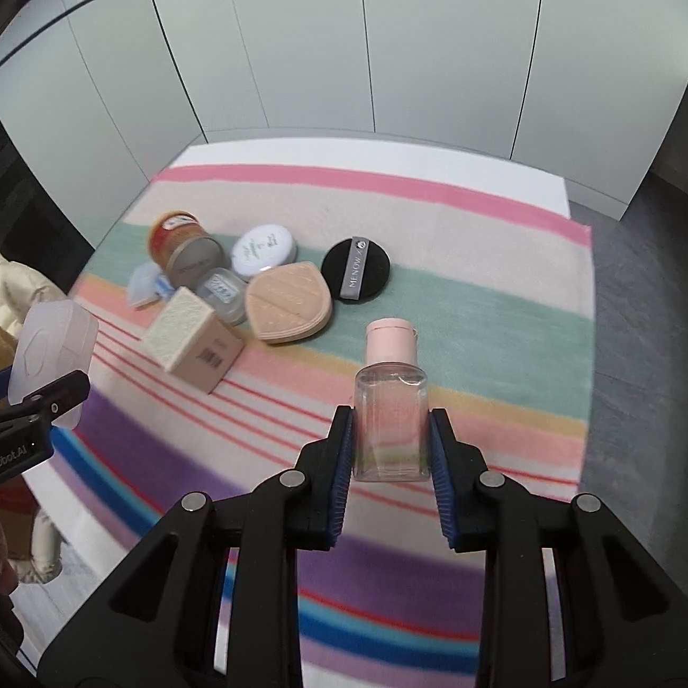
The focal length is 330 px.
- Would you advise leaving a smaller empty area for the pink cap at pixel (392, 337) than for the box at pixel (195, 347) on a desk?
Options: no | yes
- yes
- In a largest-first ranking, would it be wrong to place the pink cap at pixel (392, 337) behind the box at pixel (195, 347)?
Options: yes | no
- no
